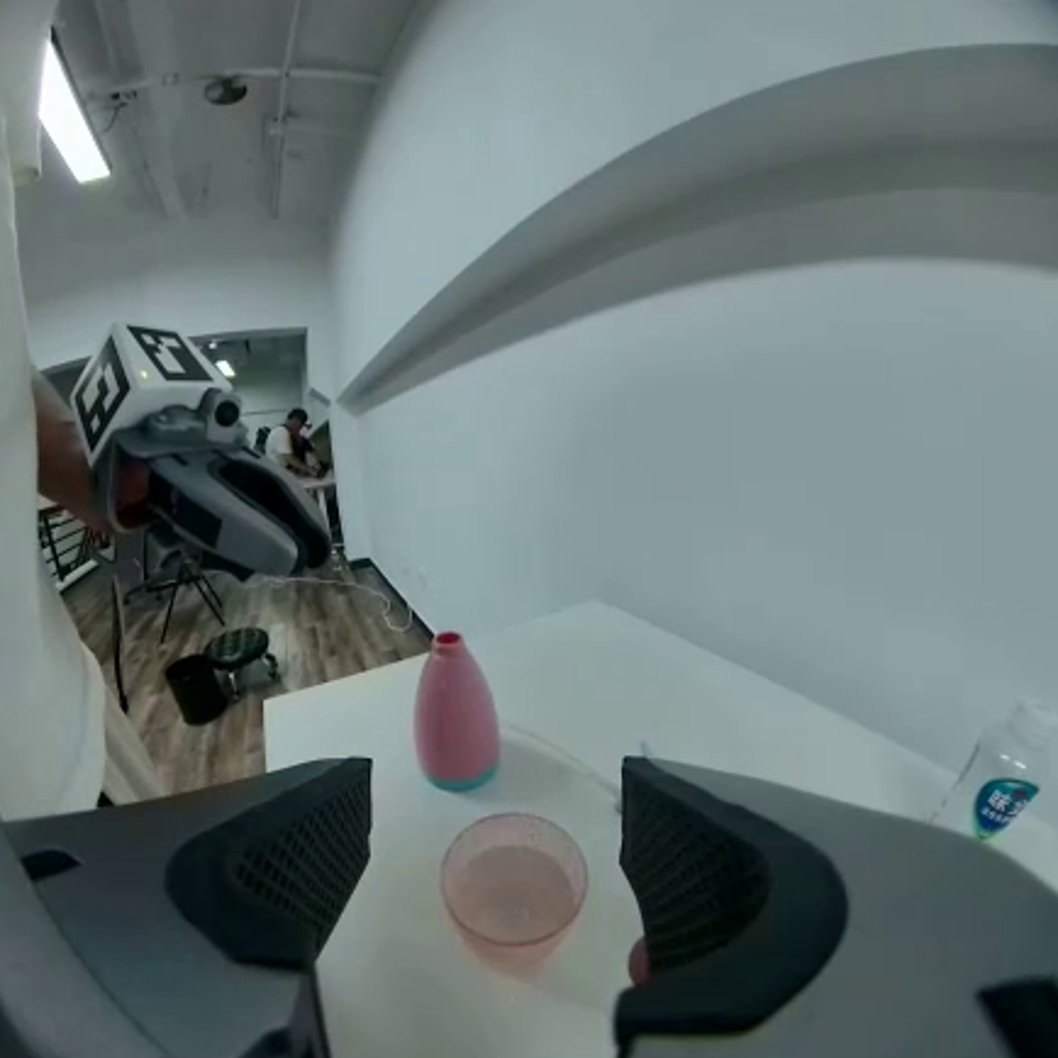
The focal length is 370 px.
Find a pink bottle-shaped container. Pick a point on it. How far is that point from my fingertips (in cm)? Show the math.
Where the fingertips would meet: pixel (464, 754), depth ≈ 10.7 cm
Pink bottle-shaped container: pixel (454, 715), depth ≈ 30.5 cm
Ahead = object depth - fingertip depth = 30.5 - 10.7 = 19.8 cm
Right of the fingertips ≈ -2.1 cm
Down from the fingertips ≈ 6.3 cm
Total distance = sqrt(ahead^2 + right^2 + down^2) = sqrt(19.8^2 + (-2.1)^2 + 6.3^2) = 20.9 cm
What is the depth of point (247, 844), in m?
0.049
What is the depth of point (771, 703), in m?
0.402
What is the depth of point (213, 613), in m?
2.533
